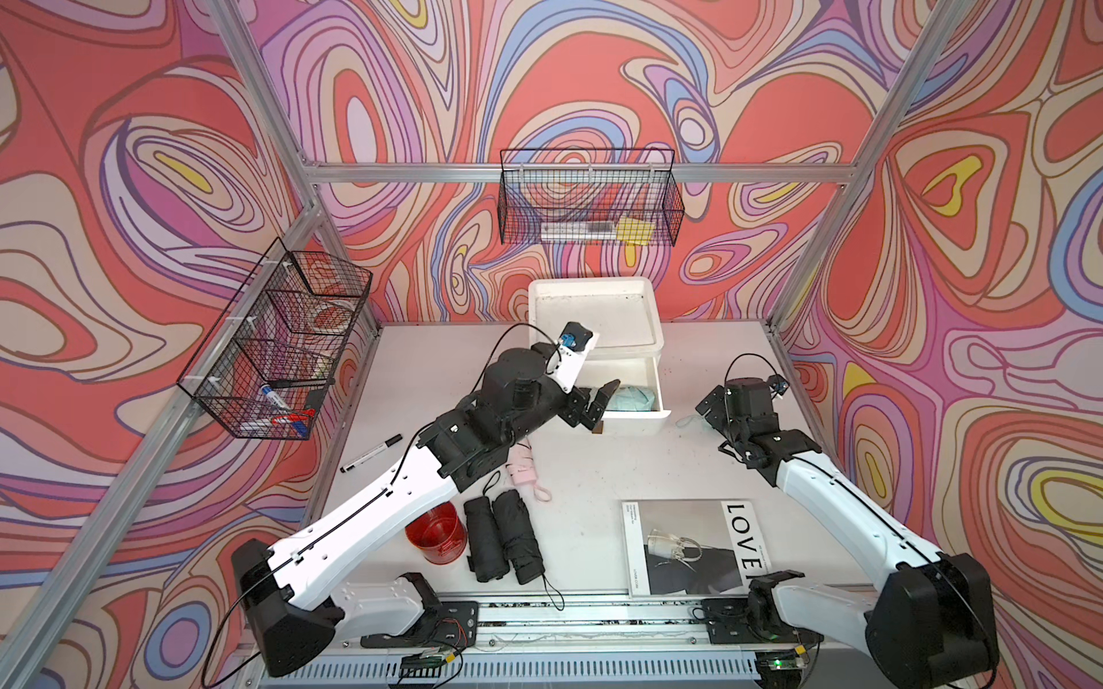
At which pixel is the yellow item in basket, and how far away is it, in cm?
(633, 230), 92.4 cm
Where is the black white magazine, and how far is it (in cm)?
(670, 548), 79.6 cm
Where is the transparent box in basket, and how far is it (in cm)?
(590, 230), 83.8 cm
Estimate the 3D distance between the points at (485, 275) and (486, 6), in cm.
57.2
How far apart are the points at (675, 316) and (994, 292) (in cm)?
69.5
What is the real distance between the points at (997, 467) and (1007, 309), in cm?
23.7
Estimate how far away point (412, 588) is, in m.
0.652
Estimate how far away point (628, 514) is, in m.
0.835
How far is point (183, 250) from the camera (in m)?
0.631
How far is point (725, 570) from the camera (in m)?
0.773
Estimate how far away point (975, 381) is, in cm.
66.4
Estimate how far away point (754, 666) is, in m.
0.716
